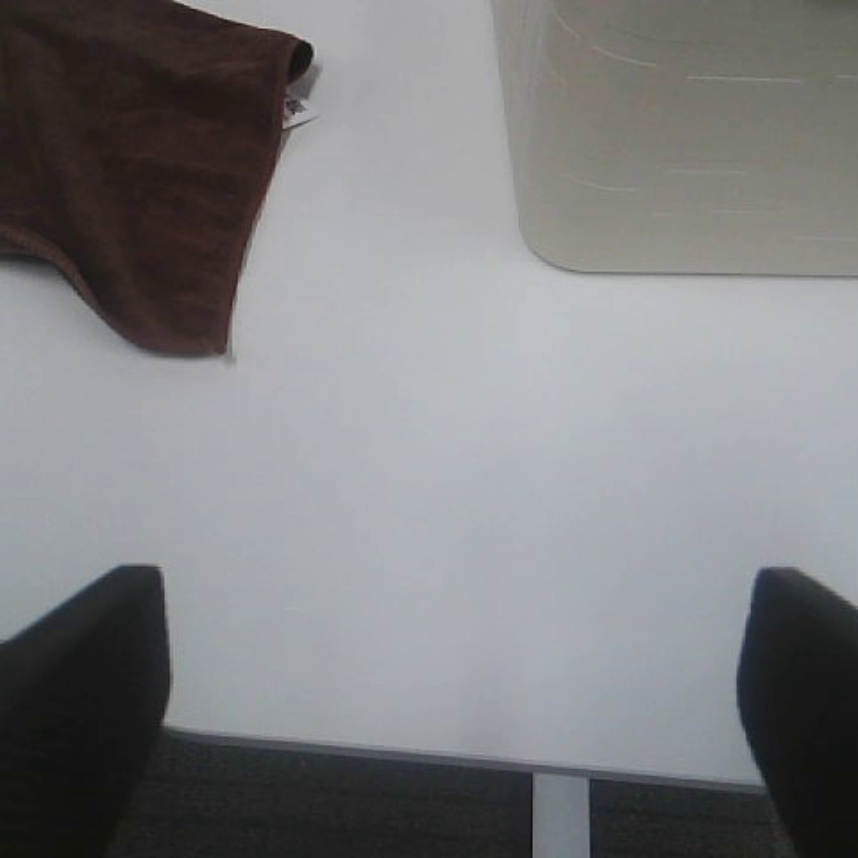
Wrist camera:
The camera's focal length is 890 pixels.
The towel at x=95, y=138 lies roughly 0.420 m from the fingertips.
